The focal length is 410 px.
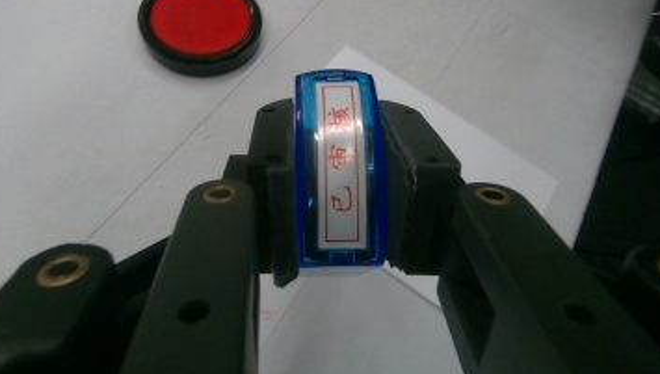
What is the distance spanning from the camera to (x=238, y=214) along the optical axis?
0.240 feet

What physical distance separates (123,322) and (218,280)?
21 millimetres

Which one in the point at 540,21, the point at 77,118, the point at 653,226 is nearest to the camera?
the point at 77,118

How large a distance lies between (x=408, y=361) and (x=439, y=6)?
8.90 inches

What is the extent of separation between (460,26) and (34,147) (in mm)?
262

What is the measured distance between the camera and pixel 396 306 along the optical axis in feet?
0.630

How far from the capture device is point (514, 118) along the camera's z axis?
251mm

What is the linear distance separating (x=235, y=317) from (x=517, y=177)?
218 millimetres

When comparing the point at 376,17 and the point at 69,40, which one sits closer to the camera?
the point at 69,40

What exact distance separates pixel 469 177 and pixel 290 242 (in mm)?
161

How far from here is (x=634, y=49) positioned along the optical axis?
29.8 cm

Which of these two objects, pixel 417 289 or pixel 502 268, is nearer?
pixel 502 268

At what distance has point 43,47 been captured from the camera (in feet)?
0.680

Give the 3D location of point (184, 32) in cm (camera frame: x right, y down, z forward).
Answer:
(-8.0, -8.5, 21.5)

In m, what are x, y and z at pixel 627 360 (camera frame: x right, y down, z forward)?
(0.035, 0.020, 0.049)

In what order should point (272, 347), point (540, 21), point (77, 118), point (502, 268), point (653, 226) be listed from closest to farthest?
point (502, 268)
point (272, 347)
point (77, 118)
point (653, 226)
point (540, 21)

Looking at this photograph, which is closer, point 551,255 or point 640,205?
point 551,255

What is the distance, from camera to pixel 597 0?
311 mm

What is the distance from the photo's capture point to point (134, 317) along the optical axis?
6.6 cm

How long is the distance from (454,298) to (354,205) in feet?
0.104

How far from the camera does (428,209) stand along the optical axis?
0.293 ft

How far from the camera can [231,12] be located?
0.742 feet

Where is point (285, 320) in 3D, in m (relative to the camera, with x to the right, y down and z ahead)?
(-0.020, 0.059, 0.180)
